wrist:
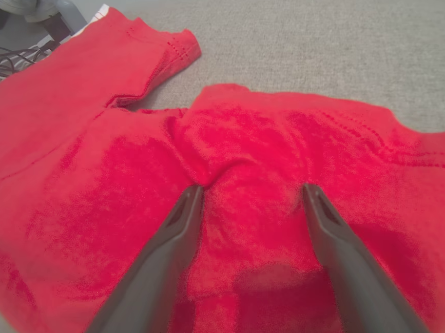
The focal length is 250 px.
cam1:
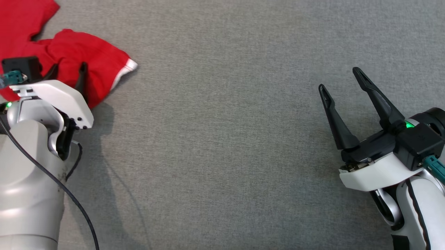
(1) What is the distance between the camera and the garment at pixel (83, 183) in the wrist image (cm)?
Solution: Depth: 11.2 cm.
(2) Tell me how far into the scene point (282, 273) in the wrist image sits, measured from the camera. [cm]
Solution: Depth: 8.4 cm.
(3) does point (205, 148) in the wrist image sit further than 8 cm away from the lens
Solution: Yes
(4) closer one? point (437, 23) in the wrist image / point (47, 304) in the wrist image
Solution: It looks like point (47, 304) in the wrist image is nearer.
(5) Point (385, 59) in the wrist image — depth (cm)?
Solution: Point (385, 59) in the wrist image sits about 14.5 cm away.
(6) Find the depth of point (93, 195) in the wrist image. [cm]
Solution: Its depth is about 10.9 cm.
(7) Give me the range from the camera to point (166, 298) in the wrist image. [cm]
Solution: About 6.7 cm.
